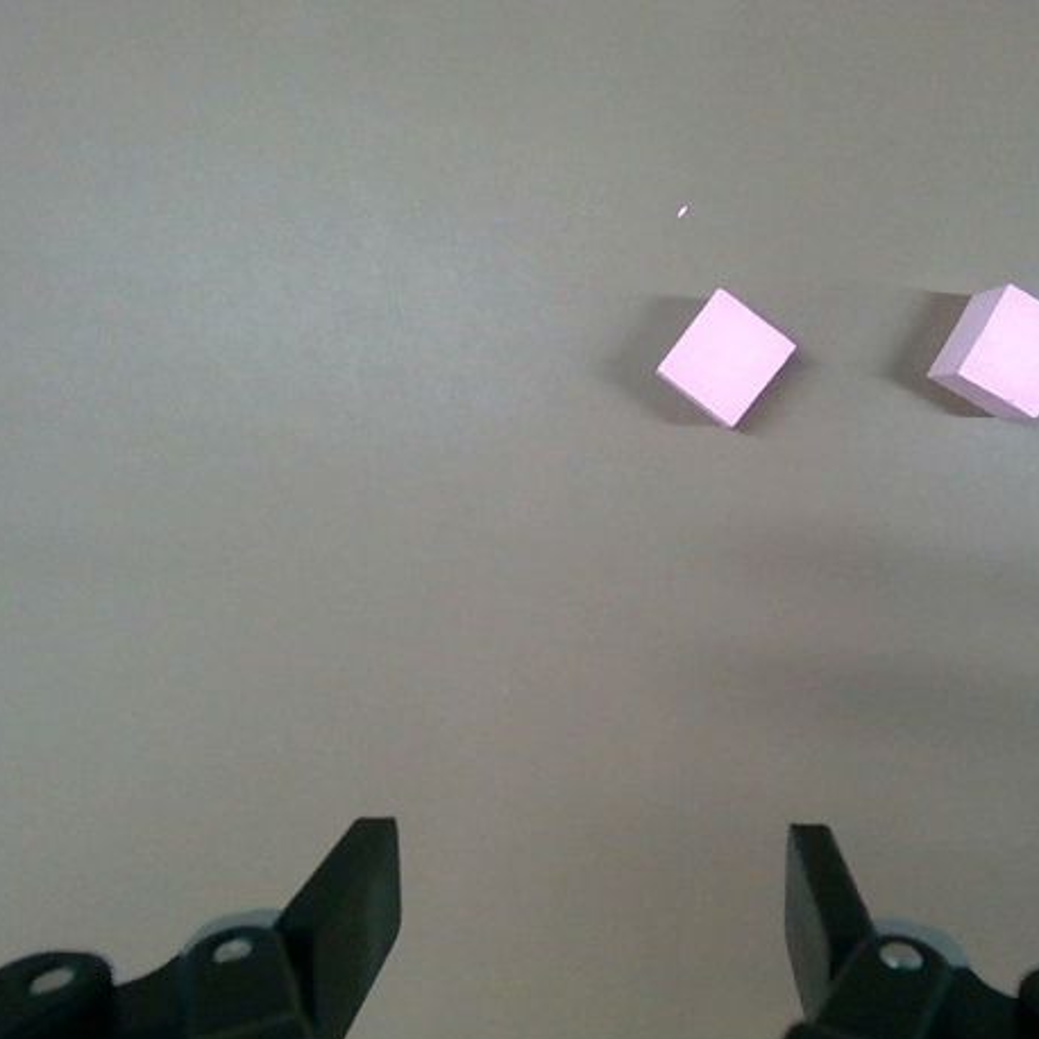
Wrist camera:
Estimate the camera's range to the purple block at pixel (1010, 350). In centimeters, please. 54.6 centimeters
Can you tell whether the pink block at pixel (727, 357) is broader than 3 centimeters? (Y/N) Y
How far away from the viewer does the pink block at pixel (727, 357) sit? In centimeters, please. 54.1 centimeters
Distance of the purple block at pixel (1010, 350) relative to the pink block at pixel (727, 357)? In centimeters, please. 17.8 centimeters
